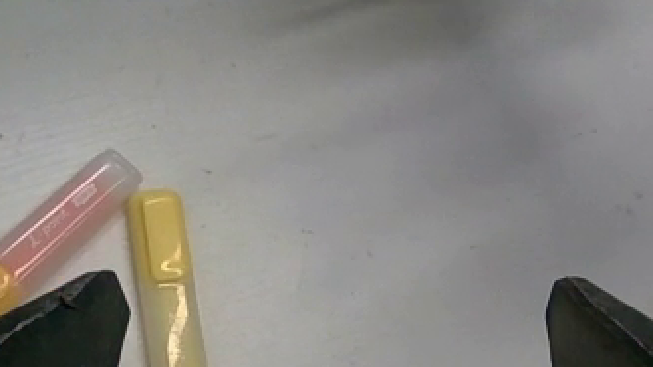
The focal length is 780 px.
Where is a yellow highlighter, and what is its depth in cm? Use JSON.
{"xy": [157, 221], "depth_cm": 34.4}
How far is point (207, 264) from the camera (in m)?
0.361
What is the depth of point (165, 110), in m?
0.385
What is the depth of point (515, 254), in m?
0.428
